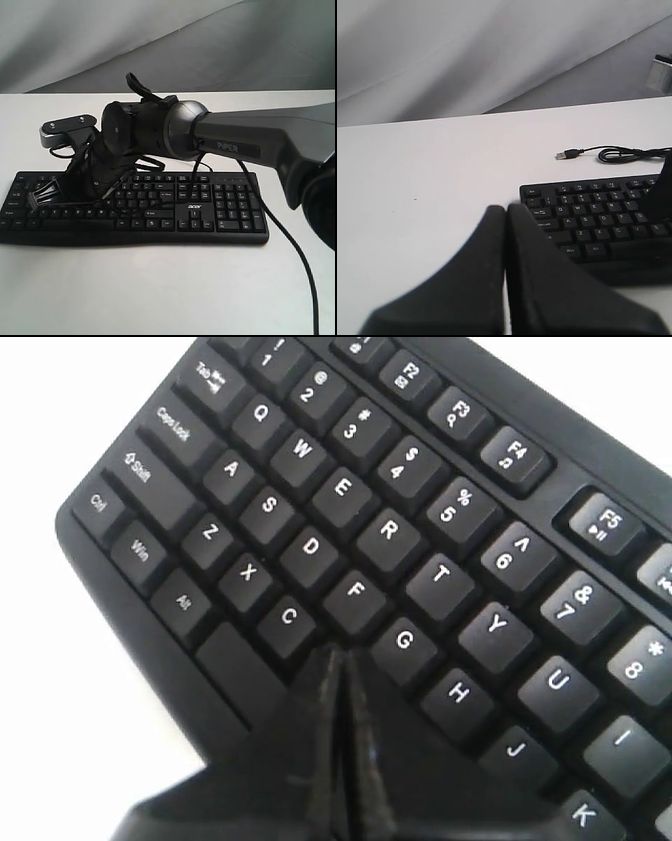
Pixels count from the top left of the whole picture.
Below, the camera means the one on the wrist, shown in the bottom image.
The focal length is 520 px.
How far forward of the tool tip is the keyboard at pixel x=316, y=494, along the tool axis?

5.0 cm

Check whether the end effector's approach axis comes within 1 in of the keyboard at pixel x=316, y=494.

no

